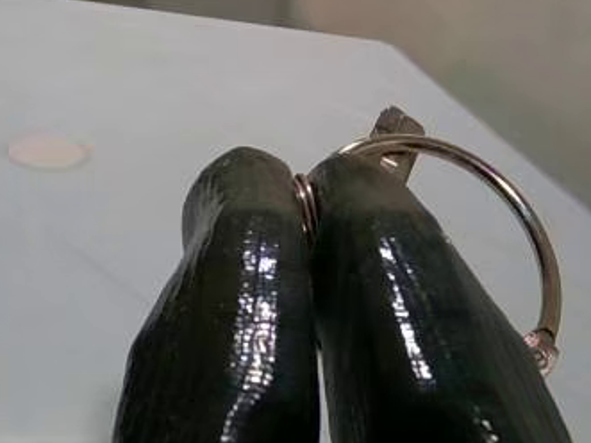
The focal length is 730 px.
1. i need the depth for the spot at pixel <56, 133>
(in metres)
0.445
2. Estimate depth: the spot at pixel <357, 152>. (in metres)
0.113
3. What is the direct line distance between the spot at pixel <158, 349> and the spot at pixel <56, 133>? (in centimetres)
40.9
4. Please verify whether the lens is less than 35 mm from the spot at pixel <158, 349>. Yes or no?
No
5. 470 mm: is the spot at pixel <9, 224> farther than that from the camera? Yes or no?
No
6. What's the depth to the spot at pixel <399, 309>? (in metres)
0.068
